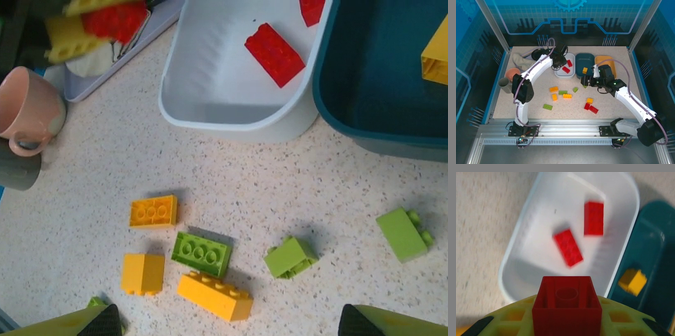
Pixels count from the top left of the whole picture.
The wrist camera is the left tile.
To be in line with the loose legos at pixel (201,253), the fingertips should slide 2.6 cm left.
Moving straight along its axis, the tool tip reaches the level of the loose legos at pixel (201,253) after 20.1 cm.
